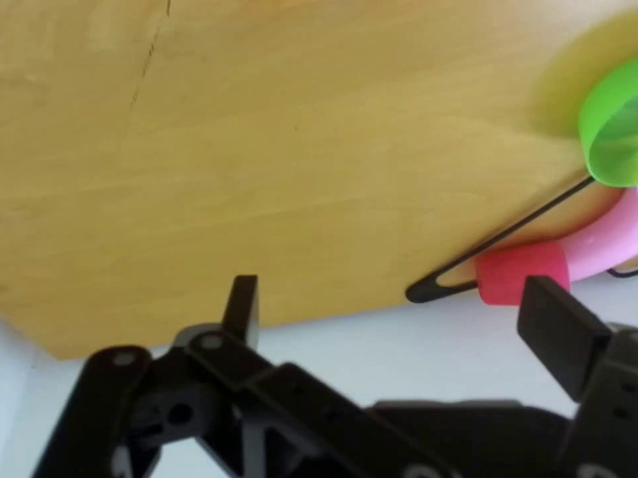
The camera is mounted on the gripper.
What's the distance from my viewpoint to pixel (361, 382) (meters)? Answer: Approximately 0.600 m.
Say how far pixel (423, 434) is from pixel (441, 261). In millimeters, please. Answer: Approximately 504 mm.
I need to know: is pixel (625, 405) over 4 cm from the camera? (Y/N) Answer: Y.
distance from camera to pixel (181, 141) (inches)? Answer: Approximately 16.0 in.
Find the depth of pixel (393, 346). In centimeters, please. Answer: Approximately 61.6 cm.
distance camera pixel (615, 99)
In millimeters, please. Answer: Approximately 386 mm.
